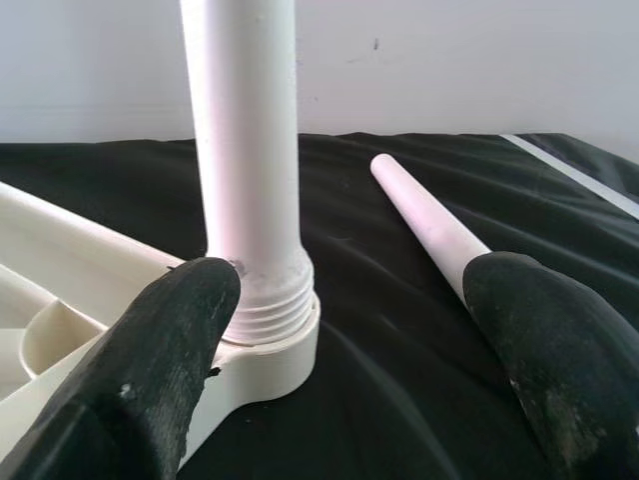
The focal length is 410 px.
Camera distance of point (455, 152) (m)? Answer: 0.499 meters
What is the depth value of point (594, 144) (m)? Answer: 0.585 meters
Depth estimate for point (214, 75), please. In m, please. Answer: 0.117 meters
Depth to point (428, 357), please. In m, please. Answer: 0.218 meters
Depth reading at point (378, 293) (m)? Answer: 0.263 meters
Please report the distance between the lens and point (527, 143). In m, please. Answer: 0.546 meters
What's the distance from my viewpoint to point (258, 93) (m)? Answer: 0.120 meters
